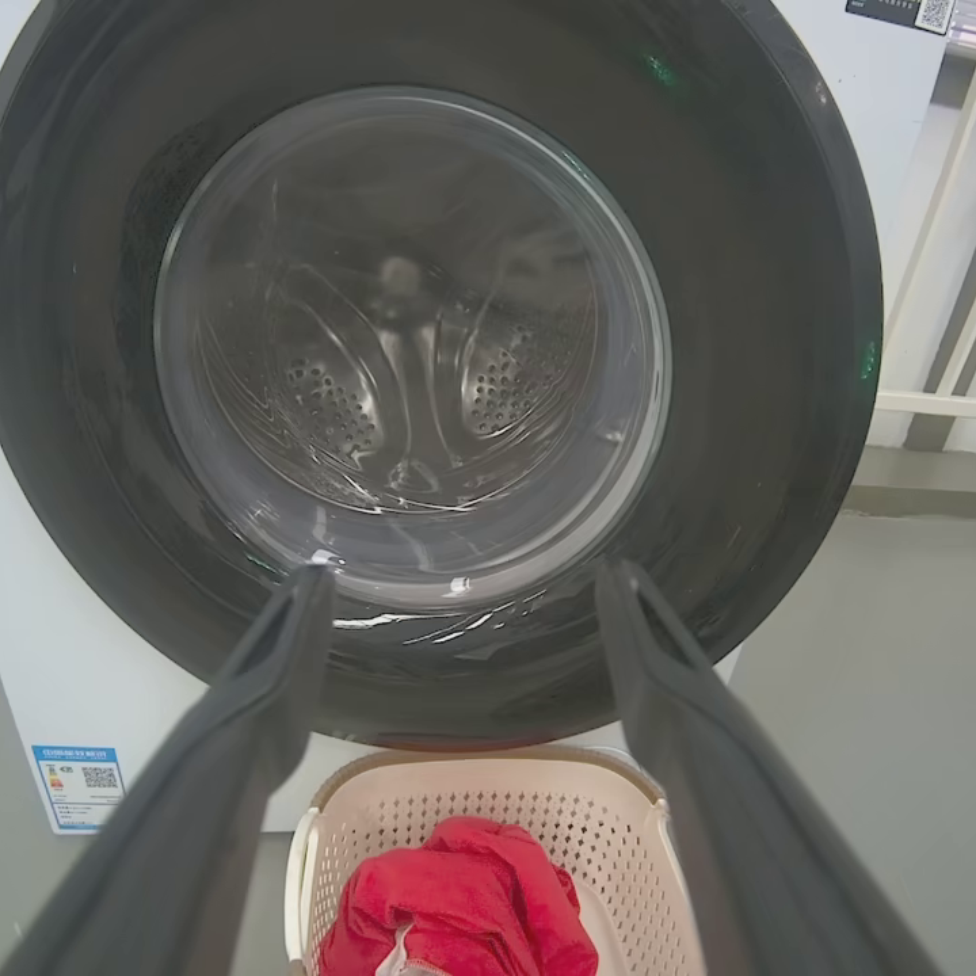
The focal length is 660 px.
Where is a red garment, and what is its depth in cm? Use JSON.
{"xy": [485, 903], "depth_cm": 47.7}
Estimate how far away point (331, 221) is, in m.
0.409
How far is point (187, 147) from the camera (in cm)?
35.0
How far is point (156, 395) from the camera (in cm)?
42.5
